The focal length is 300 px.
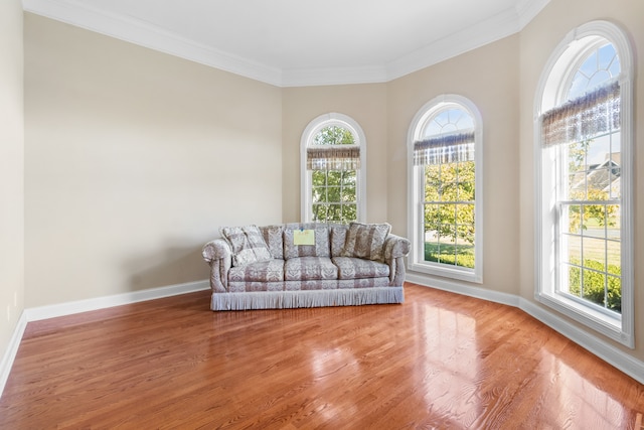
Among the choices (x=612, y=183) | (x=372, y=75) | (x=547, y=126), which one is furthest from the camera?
(x=372, y=75)

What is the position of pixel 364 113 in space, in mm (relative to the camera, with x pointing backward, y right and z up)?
(-4660, 654, 1554)

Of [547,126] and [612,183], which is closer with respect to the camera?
[612,183]

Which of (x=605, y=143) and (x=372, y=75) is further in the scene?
(x=372, y=75)

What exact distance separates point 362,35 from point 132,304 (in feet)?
13.8

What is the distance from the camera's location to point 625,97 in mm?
2105

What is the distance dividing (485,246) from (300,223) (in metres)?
2.47

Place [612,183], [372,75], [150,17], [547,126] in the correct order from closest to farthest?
[612,183], [547,126], [150,17], [372,75]

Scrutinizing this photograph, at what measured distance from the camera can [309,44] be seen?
401cm

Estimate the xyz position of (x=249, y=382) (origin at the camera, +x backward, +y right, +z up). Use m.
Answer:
(-1.94, -0.46, -1.06)

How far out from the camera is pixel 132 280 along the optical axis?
3.53m

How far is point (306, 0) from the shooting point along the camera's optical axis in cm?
314

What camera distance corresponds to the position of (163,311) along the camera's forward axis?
3.24 meters

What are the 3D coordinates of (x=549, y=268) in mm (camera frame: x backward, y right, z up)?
(-2971, 2222, -520)

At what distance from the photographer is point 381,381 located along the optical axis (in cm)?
194

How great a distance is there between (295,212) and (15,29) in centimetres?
350

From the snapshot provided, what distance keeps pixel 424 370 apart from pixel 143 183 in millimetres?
3494

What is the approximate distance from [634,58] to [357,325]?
112 inches

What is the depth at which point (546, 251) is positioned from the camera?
298 centimetres

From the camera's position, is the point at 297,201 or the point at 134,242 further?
the point at 297,201

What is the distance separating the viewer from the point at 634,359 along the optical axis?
2033mm

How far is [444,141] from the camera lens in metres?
4.01

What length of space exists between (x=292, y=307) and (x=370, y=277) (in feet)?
3.08
